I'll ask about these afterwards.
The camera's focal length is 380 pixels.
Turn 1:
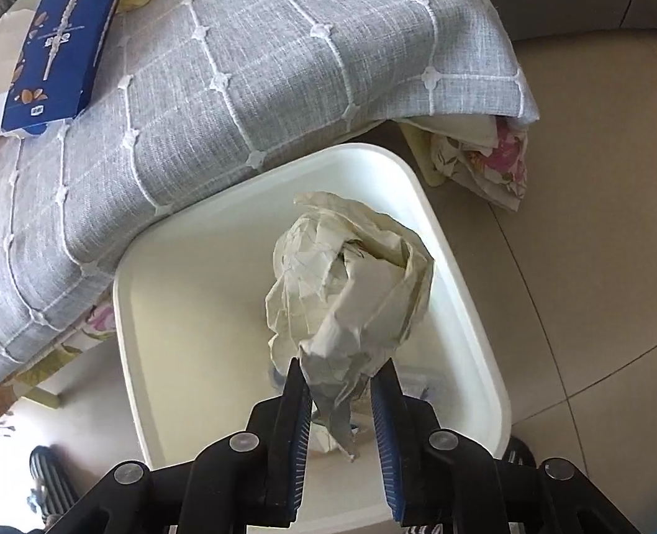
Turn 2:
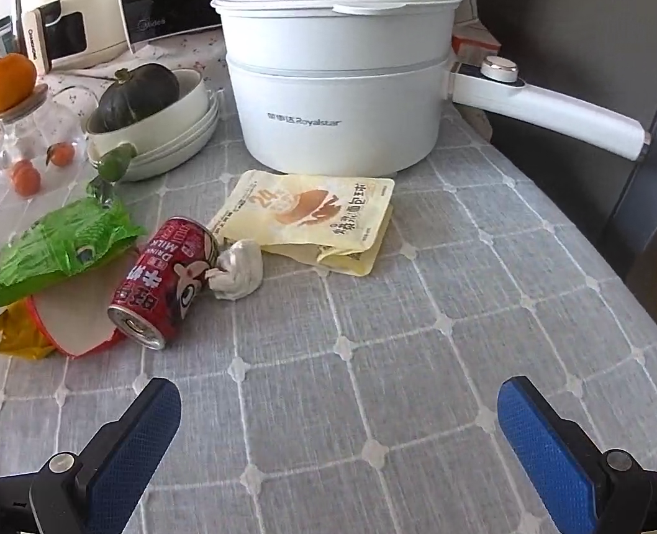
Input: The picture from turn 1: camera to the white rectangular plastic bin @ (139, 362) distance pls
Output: Close to 0.233 meters.
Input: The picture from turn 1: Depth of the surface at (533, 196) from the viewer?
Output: About 0.460 meters from the camera.
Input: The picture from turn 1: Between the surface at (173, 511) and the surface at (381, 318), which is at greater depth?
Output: The surface at (381, 318), it's more distant.
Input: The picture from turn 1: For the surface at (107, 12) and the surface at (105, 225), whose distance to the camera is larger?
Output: The farther one is the surface at (107, 12).
